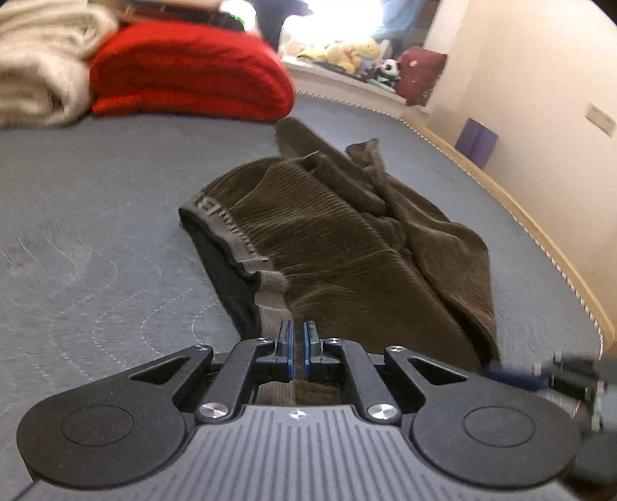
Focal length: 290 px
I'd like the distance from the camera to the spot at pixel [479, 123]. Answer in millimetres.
1335 millimetres

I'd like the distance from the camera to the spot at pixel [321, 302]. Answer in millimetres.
335 millimetres

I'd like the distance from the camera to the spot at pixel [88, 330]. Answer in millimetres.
226 millimetres

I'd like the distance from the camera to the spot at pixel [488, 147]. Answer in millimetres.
1402 millimetres

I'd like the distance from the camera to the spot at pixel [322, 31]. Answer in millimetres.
1435 millimetres

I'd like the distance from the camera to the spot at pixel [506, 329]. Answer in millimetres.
410 millimetres

